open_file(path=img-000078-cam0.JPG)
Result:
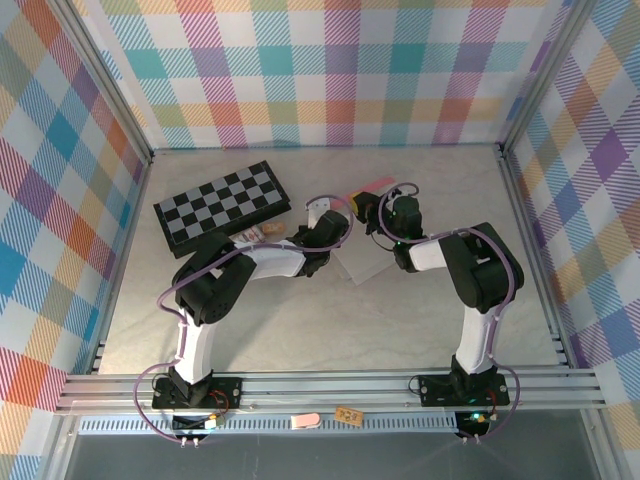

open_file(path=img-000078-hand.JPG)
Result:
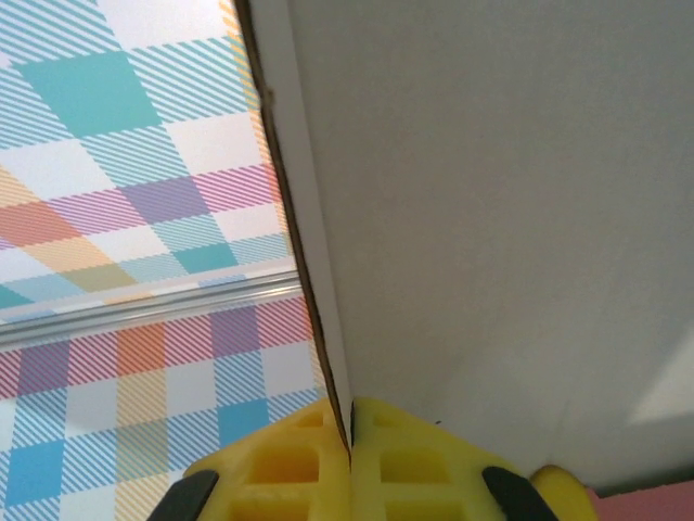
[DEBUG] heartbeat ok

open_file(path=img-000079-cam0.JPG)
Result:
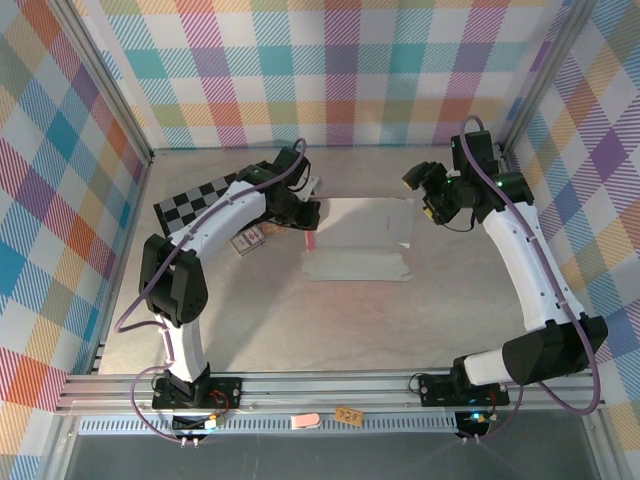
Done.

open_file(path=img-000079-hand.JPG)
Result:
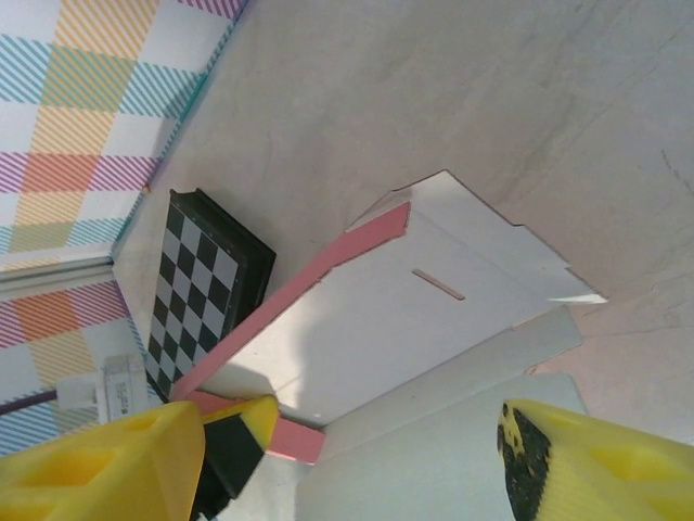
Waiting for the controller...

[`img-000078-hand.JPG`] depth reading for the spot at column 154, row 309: 799 millimeters
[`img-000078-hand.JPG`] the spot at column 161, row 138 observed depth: 450 millimeters
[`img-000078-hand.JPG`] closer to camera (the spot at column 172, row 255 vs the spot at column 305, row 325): the spot at column 172, row 255
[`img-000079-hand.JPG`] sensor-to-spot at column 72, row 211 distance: 698 millimeters
